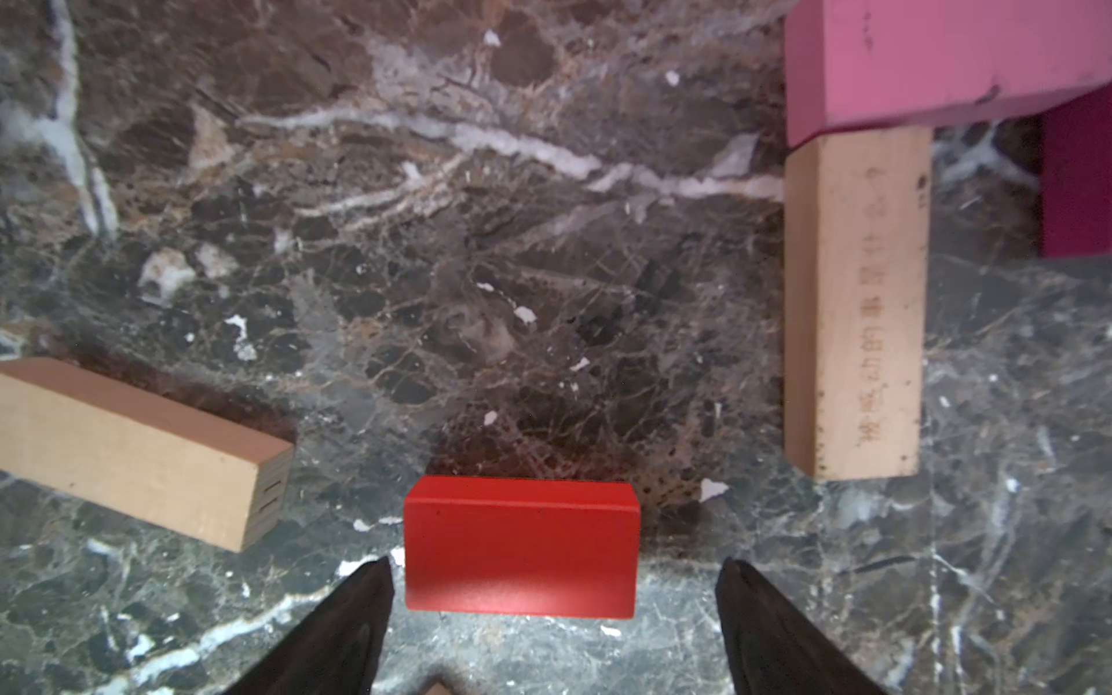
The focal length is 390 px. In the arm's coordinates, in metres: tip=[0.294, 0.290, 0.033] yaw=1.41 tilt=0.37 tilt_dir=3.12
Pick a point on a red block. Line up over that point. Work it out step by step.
Red block: at (520, 548)
Going straight down, the gripper lands at: (553, 579)
Gap right in the picture ≈ -0.008 m
Gap up in the picture ≈ 0.007 m
Picture right, in the arm's axes = (cos(yaw), sin(yaw)) = (cos(1.41), sin(1.41)) = (0.160, 0.987)
Picture up, in the arm's axes = (-sin(yaw), cos(yaw)) = (-0.987, 0.160)
Move = gap right × picture right + gap up × picture up = -0.008 × (0.160, 0.987) + 0.007 × (-0.987, 0.160) = (-0.008, -0.007) m
Target = tip + move = (0.294, 0.290) + (-0.008, -0.007) = (0.286, 0.283) m
Length of the move = √((-0.008)² + (-0.007)²) = 0.011 m
Lined up before the move (within 0.02 m)? 0.011 < 0.02, so yes
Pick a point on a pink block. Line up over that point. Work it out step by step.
Pink block: at (940, 59)
Going straight down, the gripper lands at: (553, 579)
Gap right in the picture ≈ 0.081 m
Gap up in the picture ≈ 0.110 m
Picture right, in the arm's axes = (cos(yaw), sin(yaw)) = (cos(1.41), sin(1.41)) = (0.160, 0.987)
Picture up, in the arm's axes = (-sin(yaw), cos(yaw)) = (-0.987, 0.160)
Move = gap right × picture right + gap up × picture up = 0.081 × (0.160, 0.987) + 0.110 × (-0.987, 0.160) = (-0.096, 0.098) m
Target = tip + move = (0.294, 0.290) + (-0.096, 0.098) = (0.198, 0.388) m
Length of the move = √((-0.096)² + 0.098²) = 0.137 m
Lined up before the move (within 0.02 m)? 0.137 ≥ 0.02, so no
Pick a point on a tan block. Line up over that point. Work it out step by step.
Tan block: at (855, 302)
Going straight down, the gripper lands at: (553, 579)
Gap right in the picture ≈ 0.070 m
Gap up in the picture ≈ 0.063 m
Picture right, in the arm's axes = (cos(yaw), sin(yaw)) = (cos(1.41), sin(1.41)) = (0.160, 0.987)
Picture up, in the arm's axes = (-sin(yaw), cos(yaw)) = (-0.987, 0.160)
Move = gap right × picture right + gap up × picture up = 0.070 × (0.160, 0.987) + 0.063 × (-0.987, 0.160) = (-0.051, 0.079) m
Target = tip + move = (0.294, 0.290) + (-0.051, 0.079) = (0.243, 0.369) m
Length of the move = √((-0.051)² + 0.079²) = 0.094 m
Lined up before the move (within 0.02 m)? 0.094 ≥ 0.02, so no
